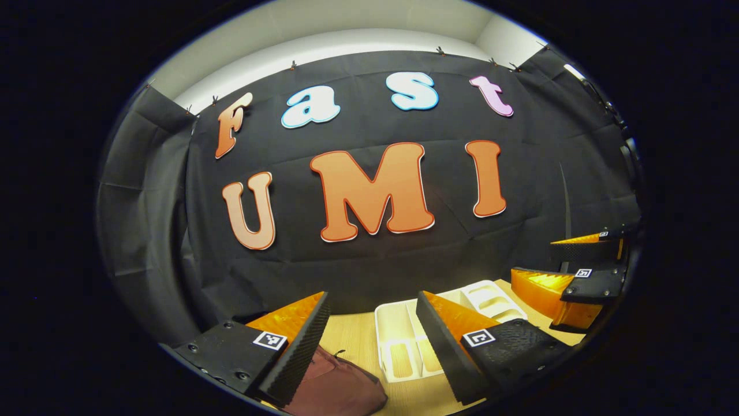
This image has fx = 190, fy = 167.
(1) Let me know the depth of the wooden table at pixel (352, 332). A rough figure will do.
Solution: That's 0.56 m.
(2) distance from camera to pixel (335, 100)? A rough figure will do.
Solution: Looks like 0.53 m.
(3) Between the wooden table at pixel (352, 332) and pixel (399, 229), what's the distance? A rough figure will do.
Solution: About 0.48 m.
